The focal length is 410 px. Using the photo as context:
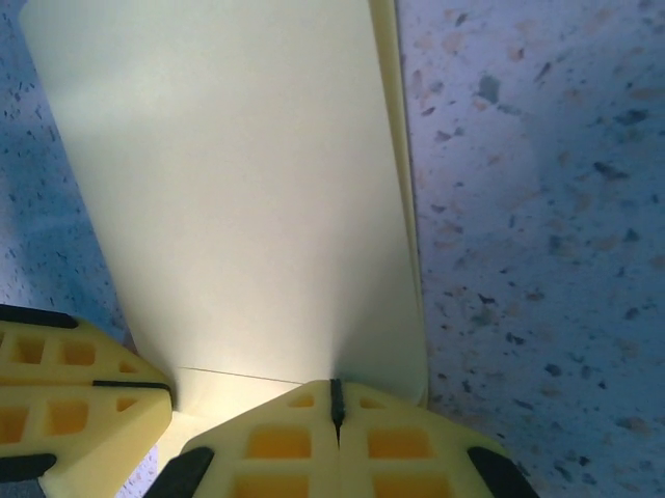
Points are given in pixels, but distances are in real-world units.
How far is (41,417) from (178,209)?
62 millimetres

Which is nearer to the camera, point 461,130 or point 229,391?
point 461,130

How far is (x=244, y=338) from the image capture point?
106 mm

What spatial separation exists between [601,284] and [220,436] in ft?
0.213

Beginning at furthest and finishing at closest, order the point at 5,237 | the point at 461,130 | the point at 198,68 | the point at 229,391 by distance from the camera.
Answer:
the point at 5,237 > the point at 229,391 > the point at 198,68 > the point at 461,130

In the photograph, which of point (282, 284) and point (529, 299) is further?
point (282, 284)

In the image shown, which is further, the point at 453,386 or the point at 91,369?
the point at 91,369

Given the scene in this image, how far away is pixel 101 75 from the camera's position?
0.351 ft

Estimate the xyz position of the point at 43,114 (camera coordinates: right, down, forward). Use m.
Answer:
(-0.093, -0.044, 0.128)

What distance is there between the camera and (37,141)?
13.4cm

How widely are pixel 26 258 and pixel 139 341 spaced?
0.234ft

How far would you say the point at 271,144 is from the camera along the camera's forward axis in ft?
0.275

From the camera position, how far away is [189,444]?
2.55 inches

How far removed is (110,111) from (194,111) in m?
0.034

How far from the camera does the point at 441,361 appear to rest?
79mm

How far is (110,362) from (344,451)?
9.2 centimetres

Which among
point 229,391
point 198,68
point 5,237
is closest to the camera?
point 198,68

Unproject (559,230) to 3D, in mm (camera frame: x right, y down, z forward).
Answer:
(35, -3, 63)

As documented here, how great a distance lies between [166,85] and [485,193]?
7.6 cm

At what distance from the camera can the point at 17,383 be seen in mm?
105

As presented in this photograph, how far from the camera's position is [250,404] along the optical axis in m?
0.112

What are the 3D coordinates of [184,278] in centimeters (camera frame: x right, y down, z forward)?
(-4.1, 0.7, 11.2)

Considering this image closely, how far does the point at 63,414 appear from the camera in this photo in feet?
0.351
